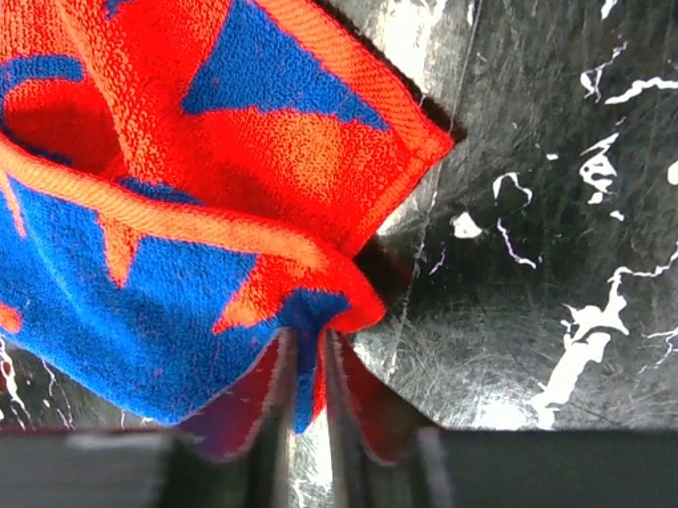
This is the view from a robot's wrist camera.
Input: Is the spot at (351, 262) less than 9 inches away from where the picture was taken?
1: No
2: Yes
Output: 2: Yes
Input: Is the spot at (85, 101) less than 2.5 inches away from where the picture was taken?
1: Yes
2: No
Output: 2: No
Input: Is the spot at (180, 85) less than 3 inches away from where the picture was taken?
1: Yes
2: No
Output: 2: No
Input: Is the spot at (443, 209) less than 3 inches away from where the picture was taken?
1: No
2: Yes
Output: 1: No
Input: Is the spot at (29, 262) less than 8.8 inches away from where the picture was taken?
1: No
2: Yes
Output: 2: Yes
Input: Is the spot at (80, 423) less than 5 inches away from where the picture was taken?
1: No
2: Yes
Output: 1: No
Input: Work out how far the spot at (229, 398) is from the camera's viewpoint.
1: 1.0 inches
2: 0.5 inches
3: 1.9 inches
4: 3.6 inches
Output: 4: 3.6 inches
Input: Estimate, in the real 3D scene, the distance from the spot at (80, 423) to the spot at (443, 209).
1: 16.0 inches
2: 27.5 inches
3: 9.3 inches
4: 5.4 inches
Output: 3: 9.3 inches
